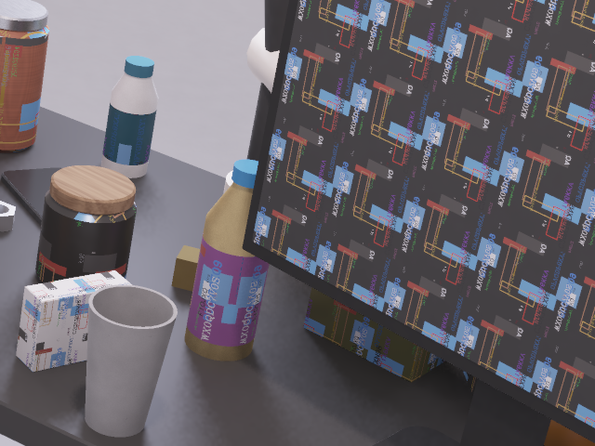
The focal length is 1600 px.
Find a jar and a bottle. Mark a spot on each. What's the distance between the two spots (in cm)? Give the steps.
Jar: at (85, 223), depth ≈ 140.2 cm
Bottle: at (131, 119), depth ≈ 166.6 cm
Gap in the image plane ≈ 10.9 cm
Depth gap = 166.6 − 140.2 = 26.4 cm
Straight-line distance = √(gap in the image plane² + depth gap²) = √(10.9² + 26.4²) = 28.6 cm
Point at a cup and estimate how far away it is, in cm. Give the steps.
Location: (125, 356)
Edge pixels: (97, 431), (139, 286)
Apparent size = √((139 − 97)² + (431 − 286)²) = 151 px
Real size ≈ 11.8 cm
Distance from the camera = focal length × real size / apparent size = 1600 × 11.8 / 151 = 125.0 cm
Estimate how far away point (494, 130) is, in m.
1.124
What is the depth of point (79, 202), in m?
1.398
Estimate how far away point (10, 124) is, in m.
1.676
